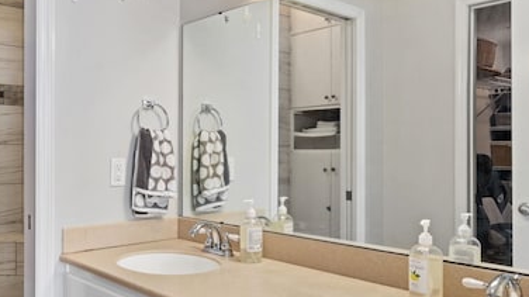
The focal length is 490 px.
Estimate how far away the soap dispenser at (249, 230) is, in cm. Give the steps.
Edges: (252, 200), (250, 262)
Actual size ≈ 22.9 cm
Size in pixels = √((252 − 250)² + (262 − 200)²) = 62 px
Distance = focal length × actual size / size in pixels = 490 × 22.9 / 62 = 181.0 cm
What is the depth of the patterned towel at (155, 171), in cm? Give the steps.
Edges: (148, 127), (145, 215)
Actual size ≈ 38.4 cm
Size in pixels = √((148 − 145)² + (215 − 127)²) = 88 px
Distance = focal length × actual size / size in pixels = 490 × 38.4 / 88 = 213.8 cm
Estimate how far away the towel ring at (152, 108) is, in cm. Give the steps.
Edges: (137, 108), (169, 124)
Actual size ≈ 16.4 cm
Size in pixels = √((169 − 137)² + (124 − 108)²) = 36 px
Distance = focal length × actual size / size in pixels = 490 × 16.4 / 36 = 223.2 cm
